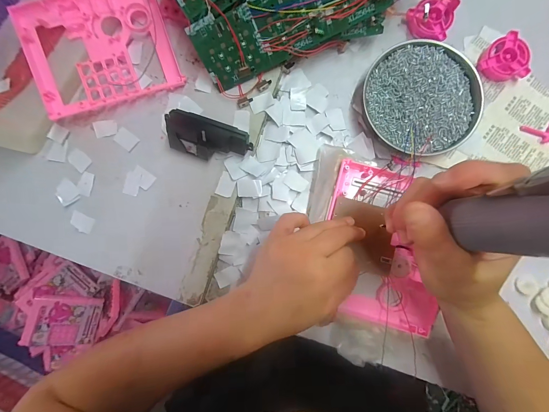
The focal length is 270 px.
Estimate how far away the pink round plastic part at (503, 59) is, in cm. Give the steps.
Edges: (477, 61), (530, 61)
True size ≈ 6.5 cm
Size in the image = 530 - 477 = 53 px
Distance = focal length * true size / size in the image = 270 * 6.5 / 53 = 33.1 cm
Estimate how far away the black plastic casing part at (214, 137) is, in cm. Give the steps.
Edges: (164, 116), (253, 147)
True size ≈ 11.0 cm
Size in the image = sqrt((253 - 164)^2 + (147 - 116)^2) = 94 px
Distance = focal length * true size / size in the image = 270 * 11.0 / 94 = 31.6 cm
